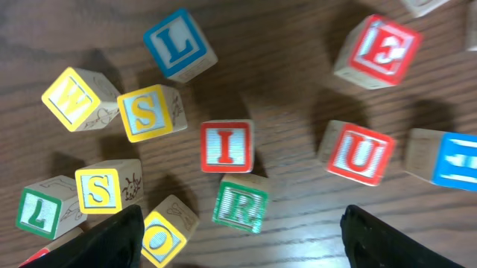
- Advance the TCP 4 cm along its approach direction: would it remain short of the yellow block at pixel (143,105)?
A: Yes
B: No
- A
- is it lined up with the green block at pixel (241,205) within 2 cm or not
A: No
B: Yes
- A
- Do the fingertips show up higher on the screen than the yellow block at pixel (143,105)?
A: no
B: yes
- A
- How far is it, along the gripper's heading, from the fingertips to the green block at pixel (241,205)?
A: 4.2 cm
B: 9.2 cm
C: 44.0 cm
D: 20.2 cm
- A
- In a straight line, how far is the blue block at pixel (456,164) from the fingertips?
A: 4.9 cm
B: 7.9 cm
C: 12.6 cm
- C
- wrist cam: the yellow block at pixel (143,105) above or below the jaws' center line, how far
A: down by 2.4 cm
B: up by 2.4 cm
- B
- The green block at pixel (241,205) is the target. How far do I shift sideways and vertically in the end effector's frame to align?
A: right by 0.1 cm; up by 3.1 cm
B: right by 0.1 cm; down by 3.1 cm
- B
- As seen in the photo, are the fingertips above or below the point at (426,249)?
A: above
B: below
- A
